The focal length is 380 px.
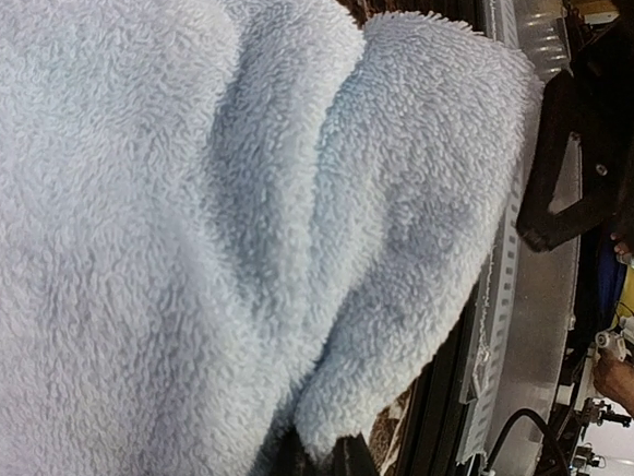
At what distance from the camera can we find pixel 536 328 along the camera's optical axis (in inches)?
12.58

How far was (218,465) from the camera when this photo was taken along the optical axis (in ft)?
0.232

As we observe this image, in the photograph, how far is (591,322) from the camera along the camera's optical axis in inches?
25.85

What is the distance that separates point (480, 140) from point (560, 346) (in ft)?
1.701

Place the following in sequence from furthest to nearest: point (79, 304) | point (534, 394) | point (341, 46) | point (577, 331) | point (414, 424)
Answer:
point (577, 331) → point (534, 394) → point (414, 424) → point (341, 46) → point (79, 304)

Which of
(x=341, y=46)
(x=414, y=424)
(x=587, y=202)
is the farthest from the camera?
(x=414, y=424)

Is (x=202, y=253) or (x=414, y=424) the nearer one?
(x=202, y=253)

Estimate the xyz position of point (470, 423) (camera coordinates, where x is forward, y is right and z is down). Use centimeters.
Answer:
(21.4, 10.3, 12.3)

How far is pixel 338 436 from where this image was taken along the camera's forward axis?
76mm

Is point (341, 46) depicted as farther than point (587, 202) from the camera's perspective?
No

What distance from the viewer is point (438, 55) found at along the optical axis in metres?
0.089

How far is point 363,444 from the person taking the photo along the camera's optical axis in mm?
76

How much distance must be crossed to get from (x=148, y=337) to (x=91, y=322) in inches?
0.47

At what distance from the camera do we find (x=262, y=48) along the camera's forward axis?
7.5cm

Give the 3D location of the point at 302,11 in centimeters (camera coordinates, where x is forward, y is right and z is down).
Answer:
(7.5, -0.3, -5.2)

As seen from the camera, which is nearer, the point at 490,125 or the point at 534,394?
the point at 490,125

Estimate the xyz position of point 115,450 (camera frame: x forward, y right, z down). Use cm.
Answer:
(6.0, -4.1, 4.3)

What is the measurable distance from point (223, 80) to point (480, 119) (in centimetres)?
6.6

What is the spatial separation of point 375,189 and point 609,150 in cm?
11.9

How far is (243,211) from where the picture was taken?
0.078 meters

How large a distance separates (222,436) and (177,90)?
0.240 feet

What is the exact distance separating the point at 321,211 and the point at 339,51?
0.038 meters

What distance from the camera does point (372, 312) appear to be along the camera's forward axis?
0.085 m
